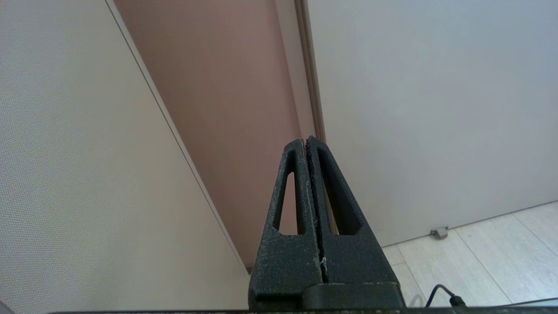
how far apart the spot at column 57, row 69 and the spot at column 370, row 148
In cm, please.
58.2 cm

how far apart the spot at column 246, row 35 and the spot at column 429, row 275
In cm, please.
78.6 cm

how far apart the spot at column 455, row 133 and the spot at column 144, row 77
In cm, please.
66.9 cm

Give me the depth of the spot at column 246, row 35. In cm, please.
55.4 cm

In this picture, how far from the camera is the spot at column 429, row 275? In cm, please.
79.8 cm

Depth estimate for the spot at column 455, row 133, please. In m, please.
0.663 m

